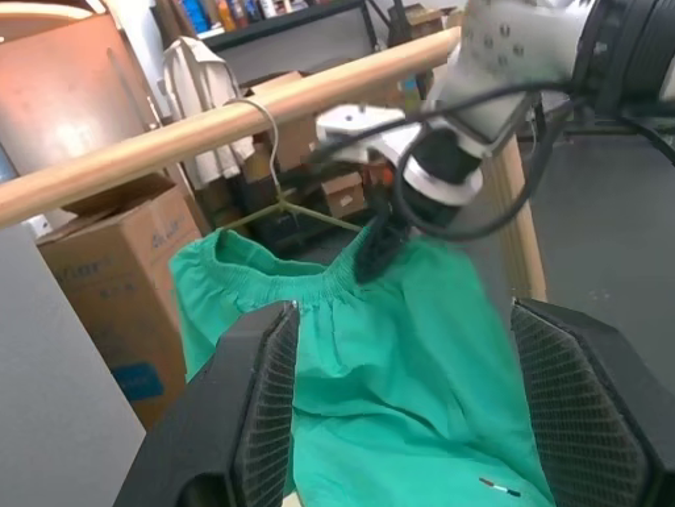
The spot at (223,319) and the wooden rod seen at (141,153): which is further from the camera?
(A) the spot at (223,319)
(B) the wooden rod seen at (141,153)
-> (A)
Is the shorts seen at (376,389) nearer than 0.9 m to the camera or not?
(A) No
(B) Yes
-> (B)
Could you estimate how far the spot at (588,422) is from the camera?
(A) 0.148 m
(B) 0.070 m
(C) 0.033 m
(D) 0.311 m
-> (B)
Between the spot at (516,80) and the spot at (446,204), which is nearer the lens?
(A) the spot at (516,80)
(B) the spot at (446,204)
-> (A)
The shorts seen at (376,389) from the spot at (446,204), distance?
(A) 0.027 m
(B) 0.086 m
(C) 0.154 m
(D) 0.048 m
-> (C)
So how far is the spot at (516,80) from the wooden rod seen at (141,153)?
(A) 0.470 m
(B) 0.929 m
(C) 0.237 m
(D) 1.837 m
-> (C)
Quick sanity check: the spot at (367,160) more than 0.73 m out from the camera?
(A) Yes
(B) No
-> (B)
